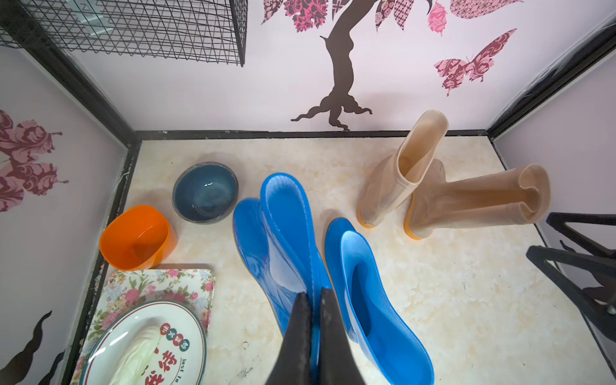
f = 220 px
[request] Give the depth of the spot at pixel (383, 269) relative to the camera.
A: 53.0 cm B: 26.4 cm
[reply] A: 53.0 cm
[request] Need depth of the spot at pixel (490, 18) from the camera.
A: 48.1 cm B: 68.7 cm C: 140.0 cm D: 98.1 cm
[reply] A: 48.1 cm
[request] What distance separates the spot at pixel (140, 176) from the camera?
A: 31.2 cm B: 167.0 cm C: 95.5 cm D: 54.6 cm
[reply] D: 54.6 cm
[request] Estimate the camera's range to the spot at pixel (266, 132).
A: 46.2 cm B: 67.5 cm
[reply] B: 67.5 cm
